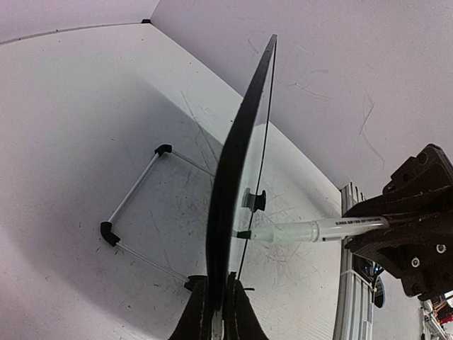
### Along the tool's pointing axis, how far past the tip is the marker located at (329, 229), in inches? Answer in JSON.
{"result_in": 0.4}

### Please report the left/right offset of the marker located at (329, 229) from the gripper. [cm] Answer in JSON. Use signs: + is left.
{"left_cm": -4.6}

